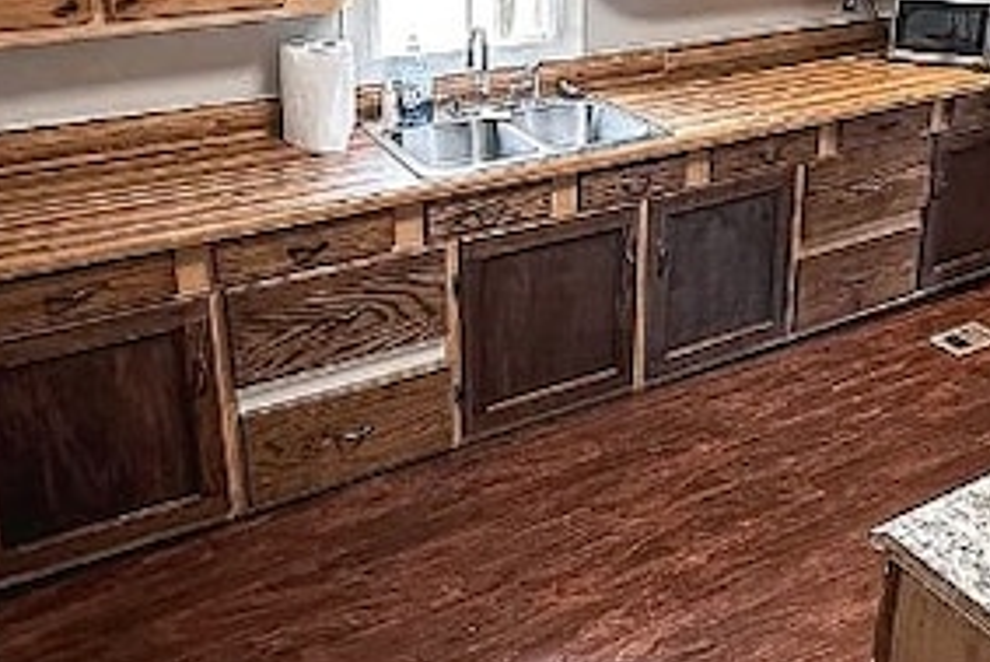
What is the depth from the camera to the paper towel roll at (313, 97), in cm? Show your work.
Edge pixels: (317, 39), (317, 154)
True span across the view ≈ 31.5 cm
Span in pixels = 154 - 39 = 115 px
Focal length ≈ 1070 px
Distance from the camera = focal length · true span / span in pixels = 1070 · 31.5 / 115 = 293.1 cm
